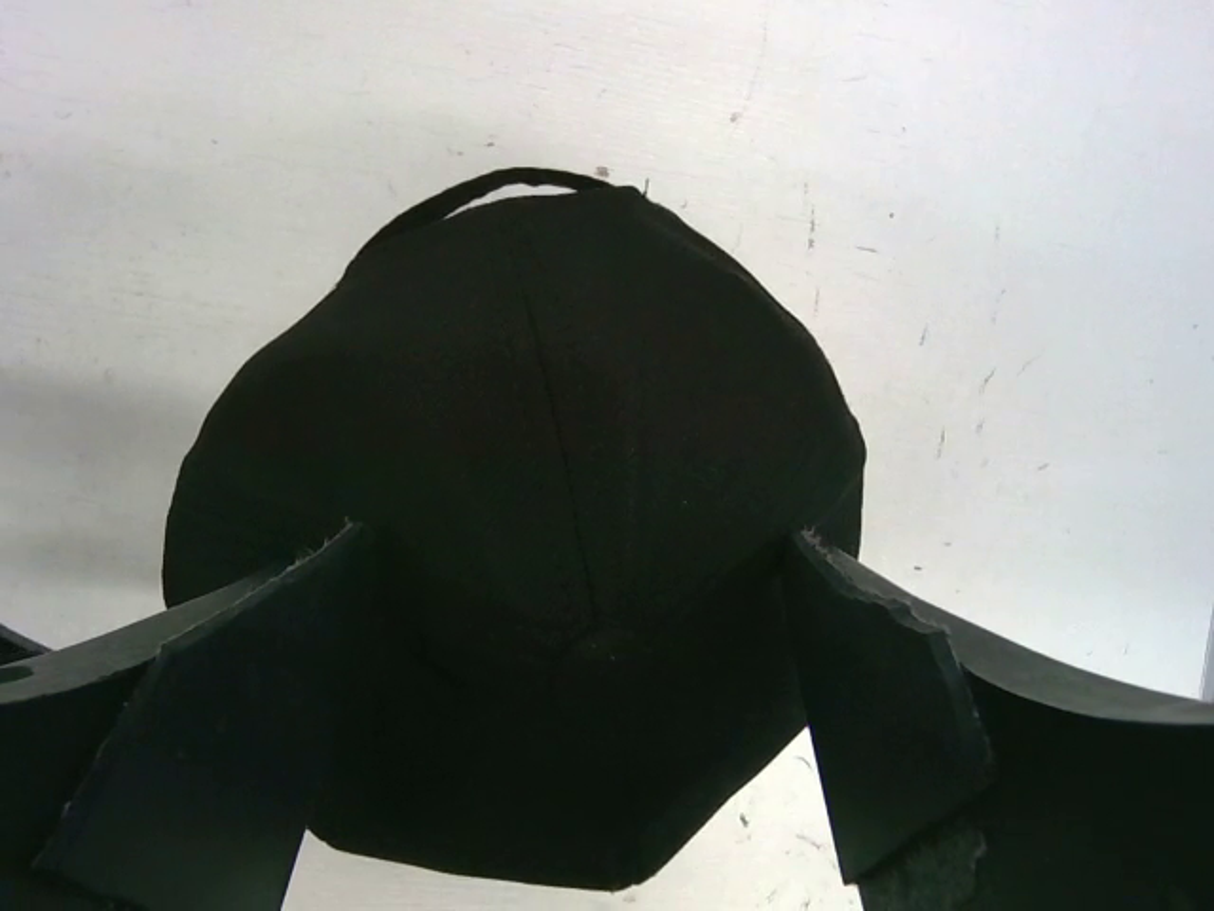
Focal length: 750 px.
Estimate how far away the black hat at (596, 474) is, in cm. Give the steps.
True size ≈ 12.9 cm
Edge pixels: (345, 722), (772, 301)
Size in the image = √((772 - 345)² + (722 - 301)²) = 600 px
Depth = focal length × true size / size in the image = 750 × 12.9 / 600 = 16.1 cm
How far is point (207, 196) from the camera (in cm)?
34.2
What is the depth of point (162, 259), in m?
0.341
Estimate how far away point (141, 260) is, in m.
0.340
